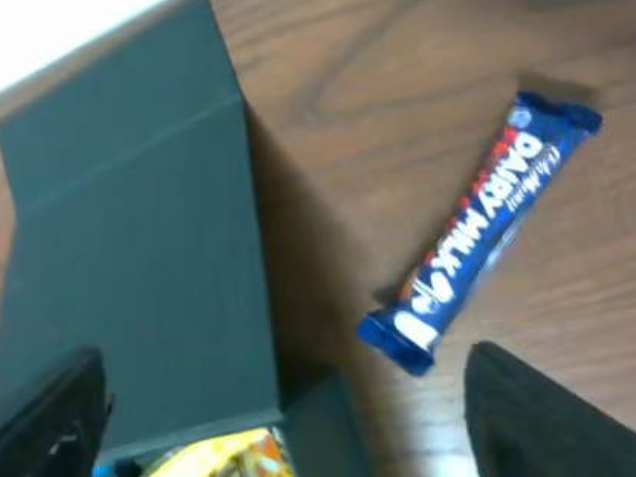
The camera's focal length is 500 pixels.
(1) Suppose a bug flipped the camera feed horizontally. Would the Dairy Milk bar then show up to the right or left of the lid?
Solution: left
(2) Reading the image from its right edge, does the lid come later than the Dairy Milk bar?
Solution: yes
